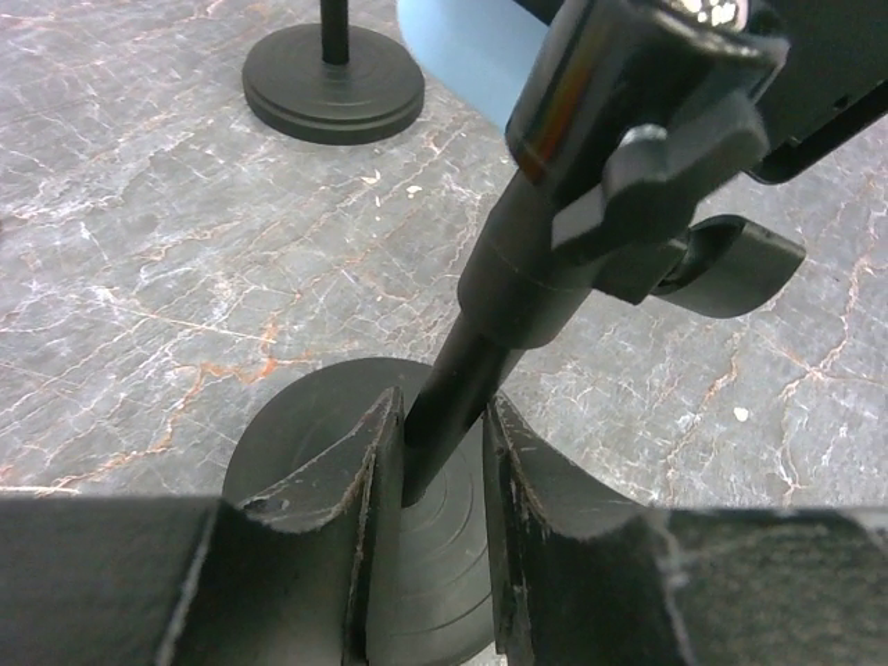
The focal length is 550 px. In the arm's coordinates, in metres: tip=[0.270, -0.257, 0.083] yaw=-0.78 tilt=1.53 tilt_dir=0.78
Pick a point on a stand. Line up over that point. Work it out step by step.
Stand: pixel (335, 83)
Where the gripper would land: (445, 403)
Gap right in the picture ≈ -0.062 m
Gap up in the picture ≈ 0.238 m
Picture right, in the arm's axes = (cos(yaw), sin(yaw)) = (cos(-0.78), sin(-0.78)) = (0.711, -0.703)
Picture up, in the arm's axes = (-sin(yaw), cos(yaw)) = (0.703, 0.711)
Move = gap right × picture right + gap up × picture up = -0.062 × (0.711, -0.703) + 0.238 × (0.703, 0.711) = (0.123, 0.213) m
Target = tip + move = (0.270, -0.257) + (0.123, 0.213) = (0.393, -0.044) m
Distance to move = √(0.123² + 0.213²) = 0.246 m
Lined up already (within 0.02 m)? 0.246 ≥ 0.02, so no
